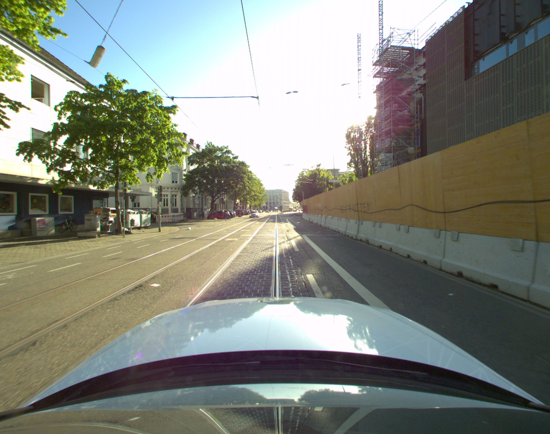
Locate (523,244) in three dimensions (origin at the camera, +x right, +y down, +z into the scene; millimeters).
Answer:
(4321, 475, 4121)

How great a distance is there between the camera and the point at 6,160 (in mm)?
12774

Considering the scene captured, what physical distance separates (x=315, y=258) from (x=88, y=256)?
310 inches

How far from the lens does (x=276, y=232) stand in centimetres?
1544

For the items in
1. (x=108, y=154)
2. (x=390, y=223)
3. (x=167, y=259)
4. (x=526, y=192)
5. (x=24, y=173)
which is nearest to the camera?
(x=526, y=192)

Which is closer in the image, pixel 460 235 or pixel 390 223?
pixel 460 235

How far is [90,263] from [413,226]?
9.82 meters

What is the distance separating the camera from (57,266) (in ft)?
22.3

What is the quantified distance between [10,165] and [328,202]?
2034cm

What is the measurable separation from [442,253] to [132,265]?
824 centimetres

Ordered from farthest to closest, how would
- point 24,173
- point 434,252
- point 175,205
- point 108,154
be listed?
point 175,205, point 24,173, point 108,154, point 434,252

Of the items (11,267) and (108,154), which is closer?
(11,267)

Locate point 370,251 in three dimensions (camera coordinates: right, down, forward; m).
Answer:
(3.36, 1.19, 8.30)

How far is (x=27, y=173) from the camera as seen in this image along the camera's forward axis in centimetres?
1387

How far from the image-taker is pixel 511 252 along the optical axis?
14.1ft

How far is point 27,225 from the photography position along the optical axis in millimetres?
13985

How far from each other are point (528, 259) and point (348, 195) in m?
9.54

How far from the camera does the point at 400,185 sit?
7.92 m

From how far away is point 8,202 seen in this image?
15.4m

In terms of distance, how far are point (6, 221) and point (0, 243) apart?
297 cm

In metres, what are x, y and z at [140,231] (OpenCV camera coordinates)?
(-9.96, 1.03, 17.19)

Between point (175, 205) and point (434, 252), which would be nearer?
point (434, 252)

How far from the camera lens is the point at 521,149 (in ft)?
13.2
